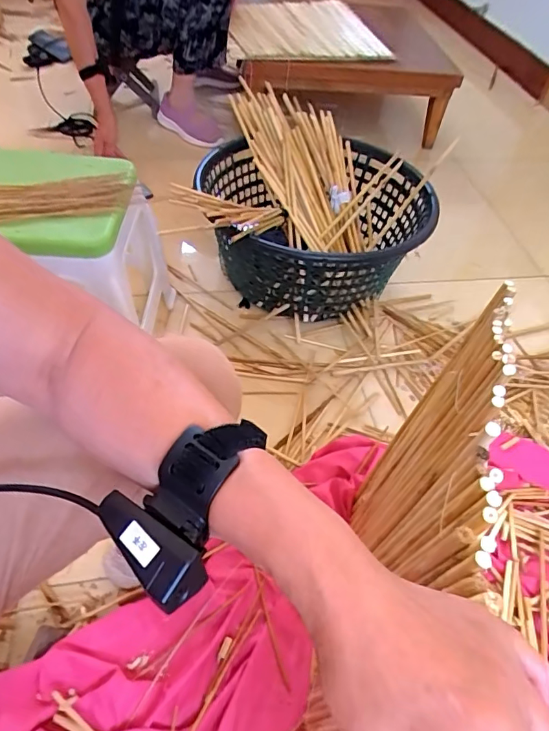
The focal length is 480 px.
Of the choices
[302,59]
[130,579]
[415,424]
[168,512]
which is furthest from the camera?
[302,59]

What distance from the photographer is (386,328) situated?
1108 millimetres

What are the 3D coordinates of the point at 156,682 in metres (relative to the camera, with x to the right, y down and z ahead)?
(-0.148, 0.396, 0.597)

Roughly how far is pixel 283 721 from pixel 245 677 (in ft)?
0.222

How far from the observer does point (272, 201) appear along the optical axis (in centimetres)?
113.6

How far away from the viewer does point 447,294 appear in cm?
121.4

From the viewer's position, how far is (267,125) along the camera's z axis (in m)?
1.133

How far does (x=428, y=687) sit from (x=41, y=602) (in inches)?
25.04

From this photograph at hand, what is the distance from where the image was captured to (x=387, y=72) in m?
1.356

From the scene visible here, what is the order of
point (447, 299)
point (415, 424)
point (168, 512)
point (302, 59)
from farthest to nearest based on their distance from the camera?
point (302, 59) → point (447, 299) → point (415, 424) → point (168, 512)

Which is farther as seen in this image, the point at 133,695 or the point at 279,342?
the point at 279,342

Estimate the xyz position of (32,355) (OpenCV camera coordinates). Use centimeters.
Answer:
(-13.6, -0.6, 26.9)

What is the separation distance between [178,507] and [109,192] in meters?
0.610

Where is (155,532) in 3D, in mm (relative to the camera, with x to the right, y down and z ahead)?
(-63, 89, 254)

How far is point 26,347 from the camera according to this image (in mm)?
262

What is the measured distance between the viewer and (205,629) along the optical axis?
645 mm

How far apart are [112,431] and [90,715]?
0.499m

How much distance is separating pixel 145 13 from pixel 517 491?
1.437 metres

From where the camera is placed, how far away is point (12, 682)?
0.564m

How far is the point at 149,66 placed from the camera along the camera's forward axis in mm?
1676

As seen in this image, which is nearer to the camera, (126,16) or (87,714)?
(87,714)

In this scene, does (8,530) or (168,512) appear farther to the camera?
(8,530)

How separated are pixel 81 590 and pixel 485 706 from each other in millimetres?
632
